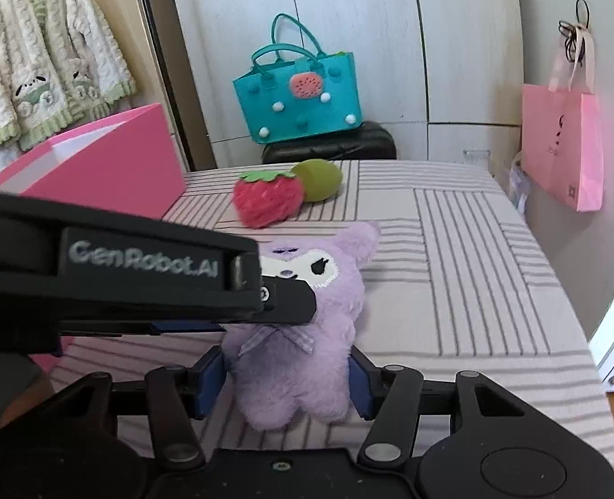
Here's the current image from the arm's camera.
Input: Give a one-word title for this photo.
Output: Gripper
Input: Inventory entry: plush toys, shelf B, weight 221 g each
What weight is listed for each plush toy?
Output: The listed weight is 221 g each.
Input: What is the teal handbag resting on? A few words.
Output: On a black case
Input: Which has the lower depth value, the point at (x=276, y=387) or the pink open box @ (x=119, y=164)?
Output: the point at (x=276, y=387)
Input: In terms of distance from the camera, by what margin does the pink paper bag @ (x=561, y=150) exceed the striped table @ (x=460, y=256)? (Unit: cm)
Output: around 37.9 cm
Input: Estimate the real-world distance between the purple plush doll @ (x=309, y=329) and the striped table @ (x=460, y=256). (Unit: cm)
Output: around 14.7 cm
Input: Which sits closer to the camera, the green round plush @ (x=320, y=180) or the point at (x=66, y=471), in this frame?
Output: the point at (x=66, y=471)
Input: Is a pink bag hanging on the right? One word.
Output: Yes
